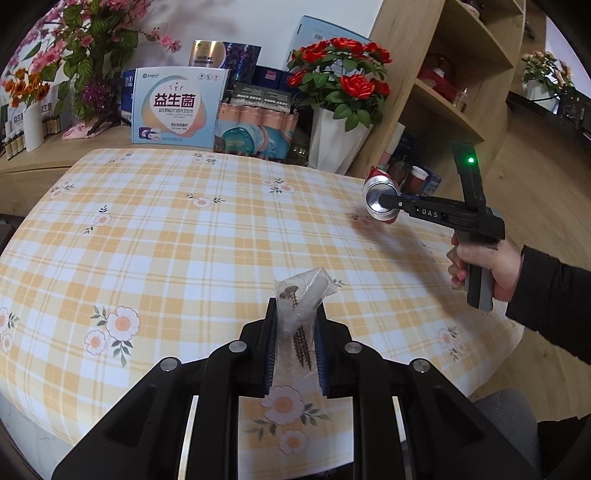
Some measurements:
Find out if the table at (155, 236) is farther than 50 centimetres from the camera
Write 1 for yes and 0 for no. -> 0
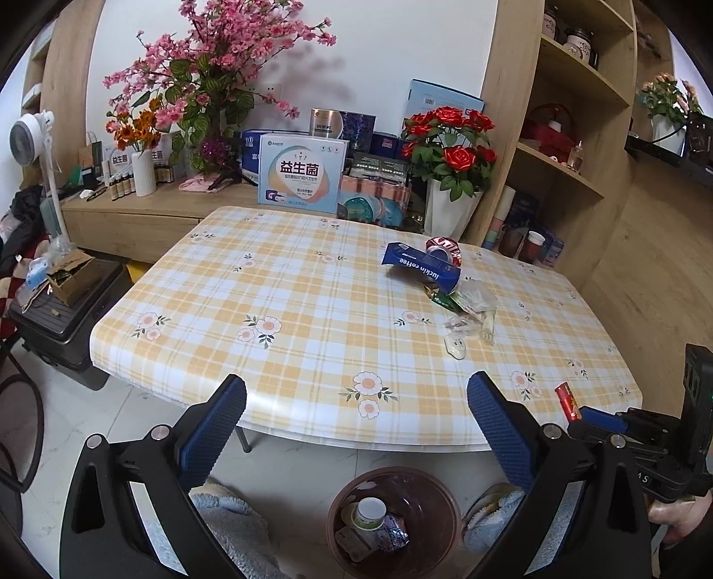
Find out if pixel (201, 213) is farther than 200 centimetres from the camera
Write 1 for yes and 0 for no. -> 0
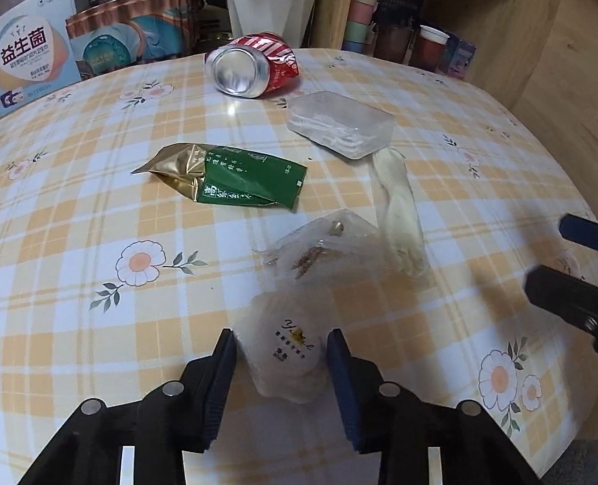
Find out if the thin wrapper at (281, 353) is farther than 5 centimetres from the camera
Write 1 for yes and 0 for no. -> 1
